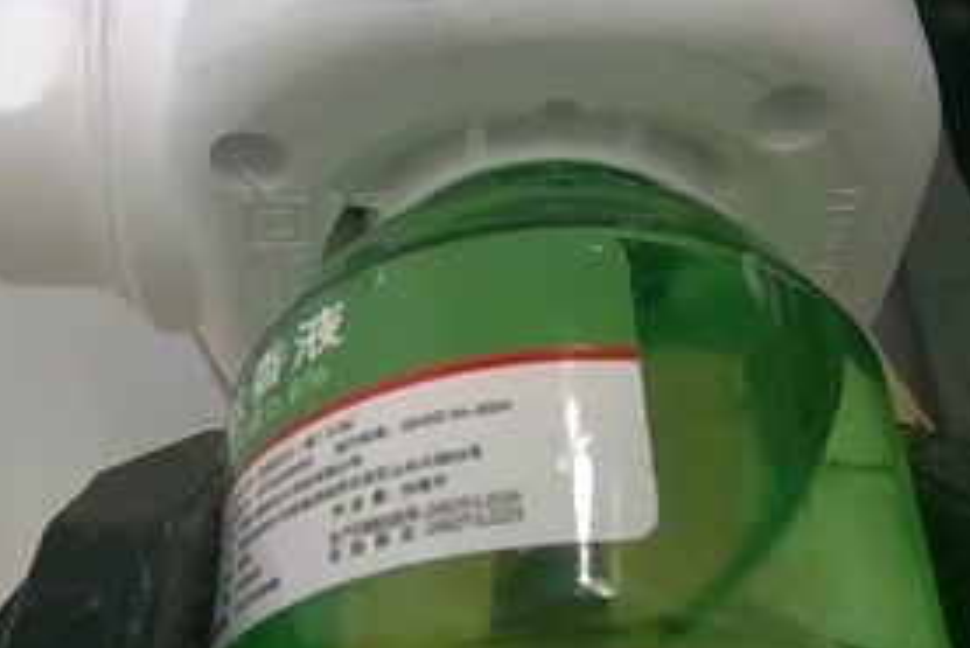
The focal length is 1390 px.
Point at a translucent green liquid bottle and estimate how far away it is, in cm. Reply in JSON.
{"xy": [579, 614], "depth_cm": 6.1}
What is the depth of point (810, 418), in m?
0.07
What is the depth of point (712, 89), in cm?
8.8
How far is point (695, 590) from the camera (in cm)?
6.2
